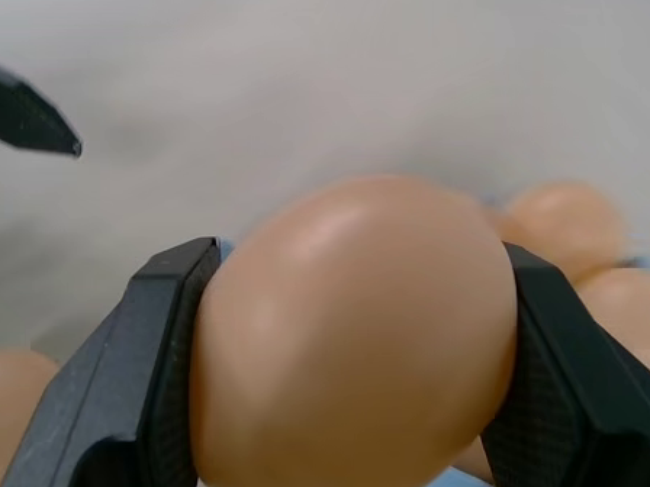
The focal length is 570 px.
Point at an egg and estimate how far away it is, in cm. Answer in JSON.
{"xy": [356, 332], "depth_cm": 6.4}
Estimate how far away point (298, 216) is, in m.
0.077
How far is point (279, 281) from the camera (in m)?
0.069
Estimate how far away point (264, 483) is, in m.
0.067
